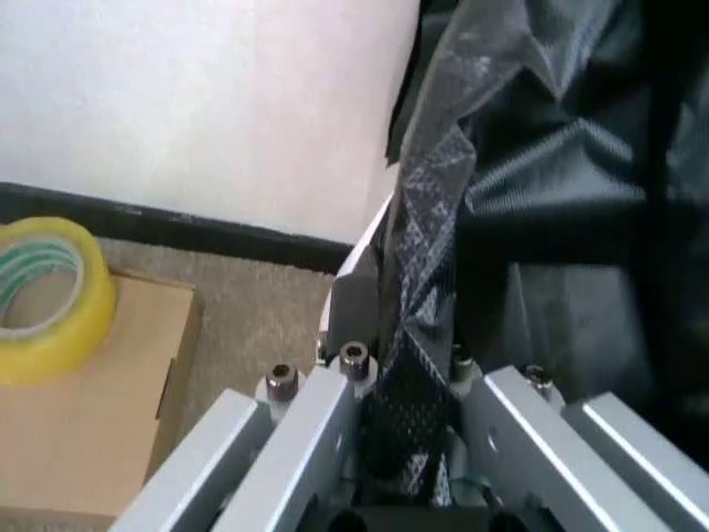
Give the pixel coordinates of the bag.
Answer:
[427, 222]

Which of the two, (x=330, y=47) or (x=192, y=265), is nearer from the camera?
(x=330, y=47)

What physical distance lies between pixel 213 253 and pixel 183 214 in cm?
5.9

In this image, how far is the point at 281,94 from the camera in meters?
0.358

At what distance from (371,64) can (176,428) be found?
355 mm

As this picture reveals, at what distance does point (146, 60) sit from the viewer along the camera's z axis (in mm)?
331

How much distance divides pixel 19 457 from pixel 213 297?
22.2cm

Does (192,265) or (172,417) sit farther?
(192,265)

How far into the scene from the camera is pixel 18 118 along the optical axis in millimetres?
363

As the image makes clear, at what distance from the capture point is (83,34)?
314mm

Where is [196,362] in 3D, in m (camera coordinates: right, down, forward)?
(-0.193, 0.085, 0.438)

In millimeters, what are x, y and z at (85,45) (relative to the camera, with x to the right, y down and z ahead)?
(-243, -153, 320)

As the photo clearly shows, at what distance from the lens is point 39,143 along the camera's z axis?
1.261 ft

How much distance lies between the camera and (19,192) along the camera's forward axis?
419 millimetres

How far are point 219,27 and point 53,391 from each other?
11.75 inches

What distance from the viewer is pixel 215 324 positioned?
1.530ft

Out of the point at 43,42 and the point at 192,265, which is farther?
the point at 192,265

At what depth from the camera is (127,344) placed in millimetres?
371
